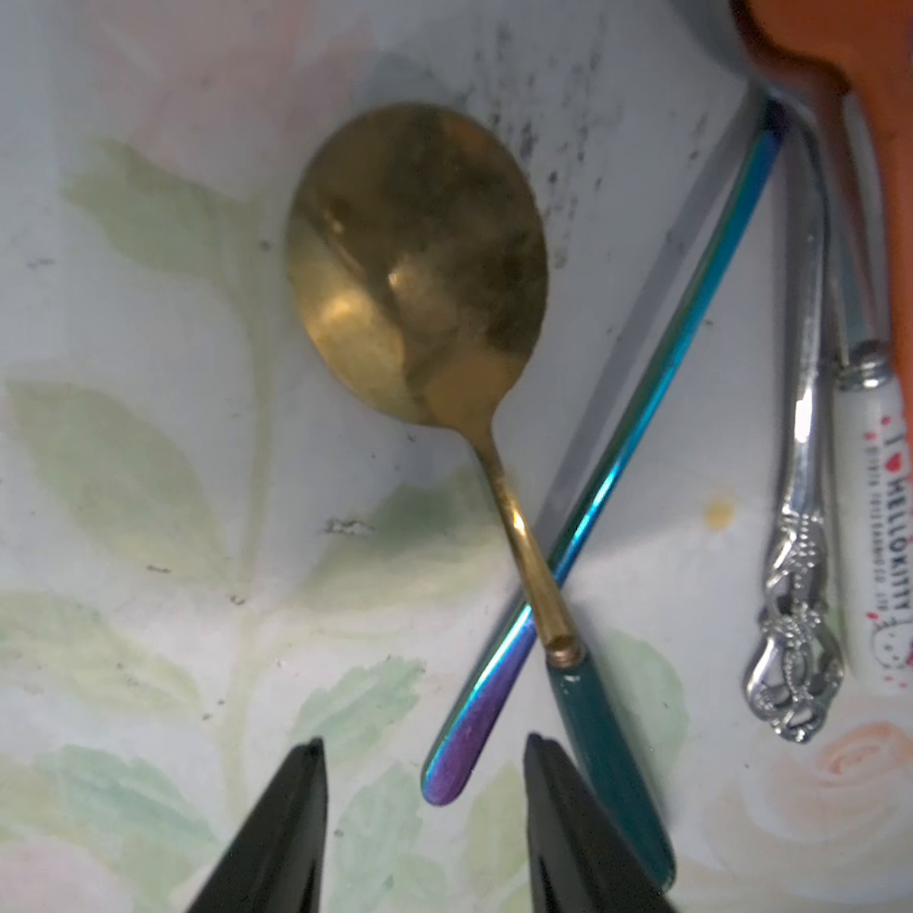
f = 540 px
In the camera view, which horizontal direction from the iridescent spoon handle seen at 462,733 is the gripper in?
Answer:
Left
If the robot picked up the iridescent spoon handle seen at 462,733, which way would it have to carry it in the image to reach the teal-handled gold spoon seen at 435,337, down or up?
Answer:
Up
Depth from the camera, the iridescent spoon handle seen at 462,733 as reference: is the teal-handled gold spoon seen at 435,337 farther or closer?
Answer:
Closer
